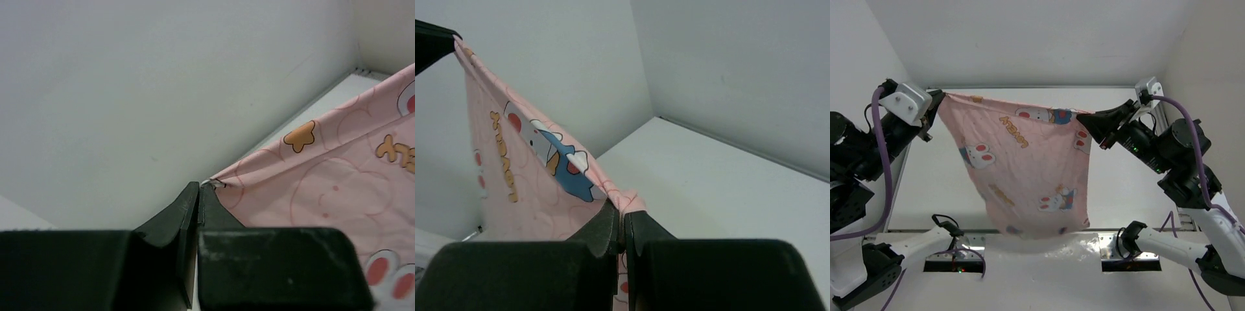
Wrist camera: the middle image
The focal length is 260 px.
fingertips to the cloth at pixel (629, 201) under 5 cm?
yes
